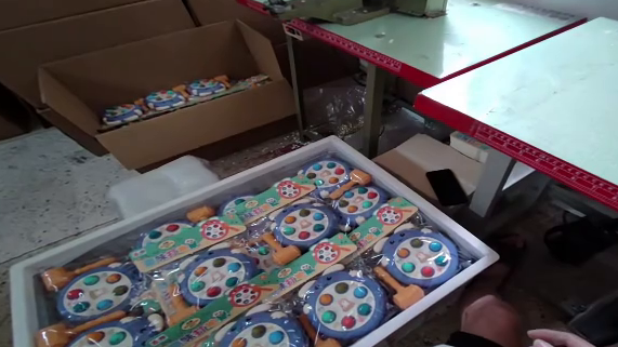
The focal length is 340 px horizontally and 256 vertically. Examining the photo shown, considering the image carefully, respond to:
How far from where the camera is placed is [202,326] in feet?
2.29

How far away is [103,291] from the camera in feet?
2.74

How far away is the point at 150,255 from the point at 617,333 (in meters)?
1.12

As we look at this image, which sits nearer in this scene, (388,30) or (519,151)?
(519,151)

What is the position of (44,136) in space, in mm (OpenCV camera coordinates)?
(-1323, -252, 2061)

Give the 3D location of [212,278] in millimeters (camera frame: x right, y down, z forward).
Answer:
(-191, 292, 762)

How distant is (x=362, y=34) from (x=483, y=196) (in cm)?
61.5

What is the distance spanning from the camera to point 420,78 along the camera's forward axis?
0.69 m

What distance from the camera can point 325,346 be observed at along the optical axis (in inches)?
24.08

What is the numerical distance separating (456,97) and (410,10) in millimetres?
566

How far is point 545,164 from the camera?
379mm

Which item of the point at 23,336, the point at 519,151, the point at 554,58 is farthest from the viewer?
the point at 23,336

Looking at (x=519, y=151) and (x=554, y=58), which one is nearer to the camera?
(x=519, y=151)

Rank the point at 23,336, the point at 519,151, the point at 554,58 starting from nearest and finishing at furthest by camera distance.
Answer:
1. the point at 519,151
2. the point at 554,58
3. the point at 23,336

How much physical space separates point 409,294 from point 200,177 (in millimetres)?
768

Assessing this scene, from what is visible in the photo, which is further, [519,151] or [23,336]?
[23,336]

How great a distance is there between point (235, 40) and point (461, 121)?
1.38 m

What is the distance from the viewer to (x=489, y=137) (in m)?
0.43

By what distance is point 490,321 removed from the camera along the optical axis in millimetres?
501

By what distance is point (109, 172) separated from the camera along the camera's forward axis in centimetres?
172.3

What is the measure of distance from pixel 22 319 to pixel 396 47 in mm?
1069

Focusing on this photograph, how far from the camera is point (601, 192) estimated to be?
335 millimetres

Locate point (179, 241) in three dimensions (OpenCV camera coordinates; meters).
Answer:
(-0.289, 0.209, 0.864)
